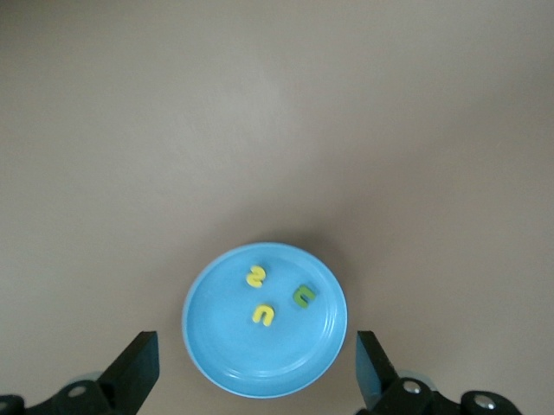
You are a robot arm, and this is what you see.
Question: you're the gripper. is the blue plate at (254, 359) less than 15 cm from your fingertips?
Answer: No.

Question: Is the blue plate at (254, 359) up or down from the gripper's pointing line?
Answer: Down.

